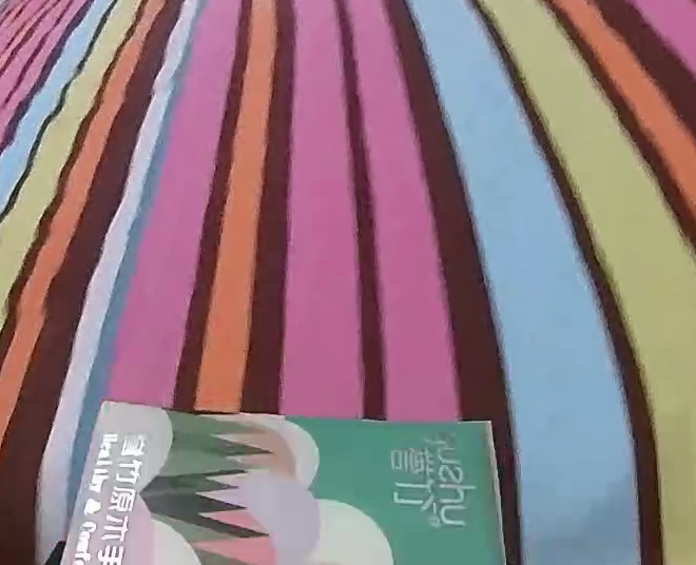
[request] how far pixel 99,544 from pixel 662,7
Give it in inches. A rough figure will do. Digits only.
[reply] 14
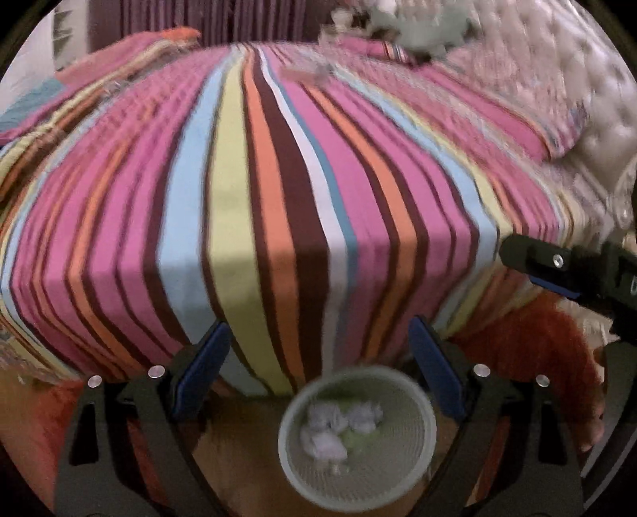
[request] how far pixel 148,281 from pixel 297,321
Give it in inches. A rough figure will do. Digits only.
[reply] 5
